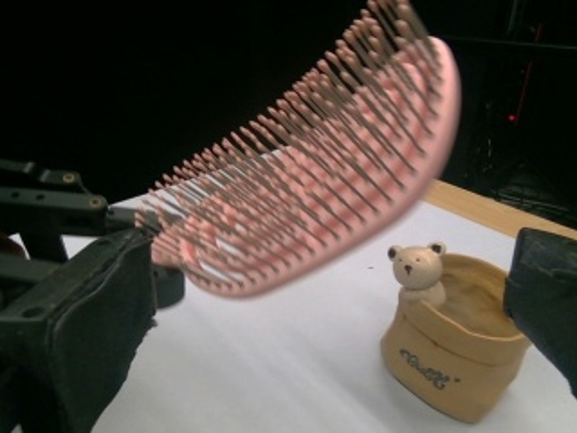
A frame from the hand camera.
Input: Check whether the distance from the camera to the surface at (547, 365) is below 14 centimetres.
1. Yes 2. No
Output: 2
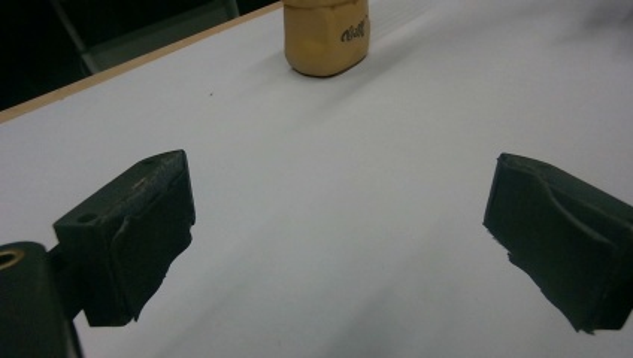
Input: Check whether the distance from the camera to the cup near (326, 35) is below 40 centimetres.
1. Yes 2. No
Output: 1
